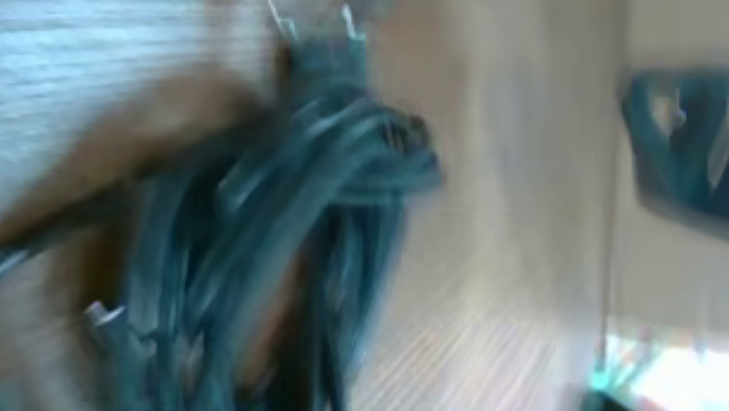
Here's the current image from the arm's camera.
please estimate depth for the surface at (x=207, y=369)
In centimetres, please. 14.2 centimetres
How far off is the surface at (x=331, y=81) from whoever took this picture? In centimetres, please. 18.4 centimetres
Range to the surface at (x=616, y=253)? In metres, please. 0.906 metres
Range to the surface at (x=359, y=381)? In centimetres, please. 24.1 centimetres
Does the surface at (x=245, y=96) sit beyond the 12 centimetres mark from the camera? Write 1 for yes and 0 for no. 1
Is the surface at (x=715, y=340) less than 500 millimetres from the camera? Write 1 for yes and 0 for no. 0
